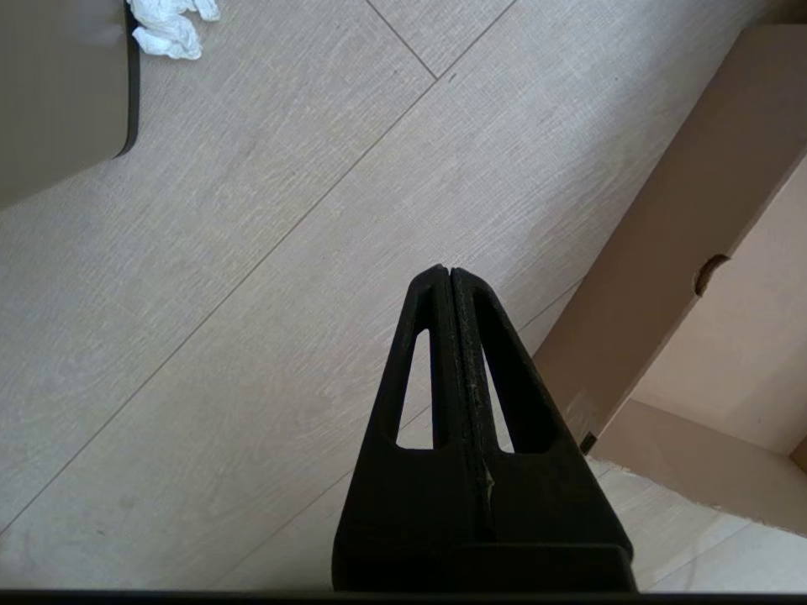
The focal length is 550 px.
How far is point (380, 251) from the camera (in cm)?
45.2
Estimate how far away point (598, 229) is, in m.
0.457
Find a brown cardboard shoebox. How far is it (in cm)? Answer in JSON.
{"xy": [739, 385], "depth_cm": 53.9}
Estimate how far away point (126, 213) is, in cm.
42.3
